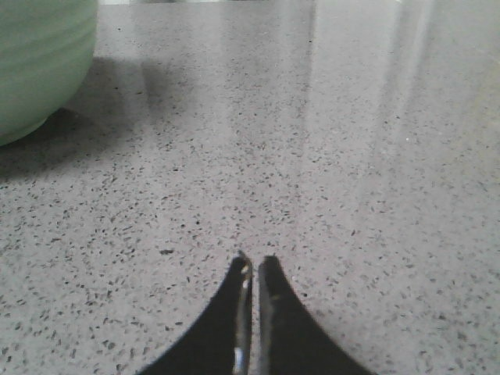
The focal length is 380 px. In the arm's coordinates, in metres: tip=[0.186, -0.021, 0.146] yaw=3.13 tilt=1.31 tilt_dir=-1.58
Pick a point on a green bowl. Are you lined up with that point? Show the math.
Green bowl: at (48, 35)
Where the gripper would land if lowered straight down: (258, 349)
Error right in the image ≈ -0.103 m
Error up in the image ≈ 0.132 m
Image right, in the arm's axes = (cos(yaw), sin(yaw)) = (cos(3.13), sin(3.13)) = (-1.000, 0.012)
Image up, in the arm's axes = (-sin(yaw), cos(yaw)) = (-0.012, -1.000)
Move = error right × image right + error up × image up = -0.103 × (-1.000, 0.012) + 0.132 × (-0.012, -1.000) = (0.101, -0.133) m
Target = tip + move = (0.186, -0.021) + (0.101, -0.133) = (0.287, -0.154) m
Length of the move = √(0.101² + (-0.133)²) = 0.167 m
Lined up (within 0.02 m)? 0.167 ≥ 0.02, so no
